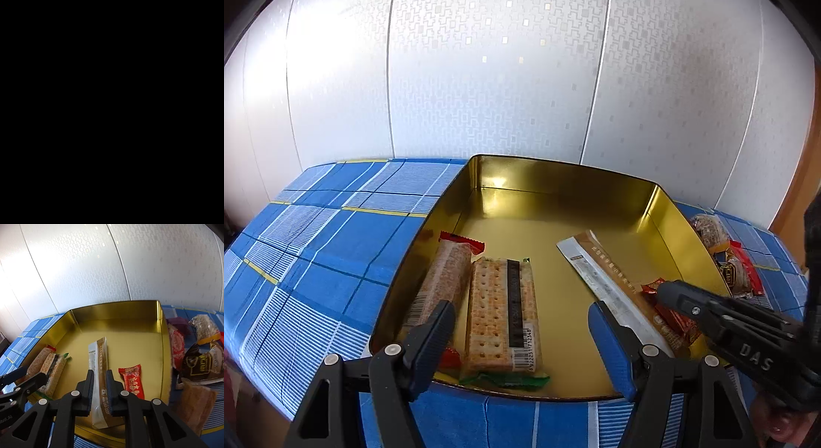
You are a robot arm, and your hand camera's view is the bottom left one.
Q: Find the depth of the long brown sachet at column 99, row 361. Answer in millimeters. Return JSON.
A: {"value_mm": 177}
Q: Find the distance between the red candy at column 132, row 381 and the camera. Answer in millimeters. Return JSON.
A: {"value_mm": 134}
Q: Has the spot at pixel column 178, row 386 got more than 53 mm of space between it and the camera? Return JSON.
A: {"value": true}
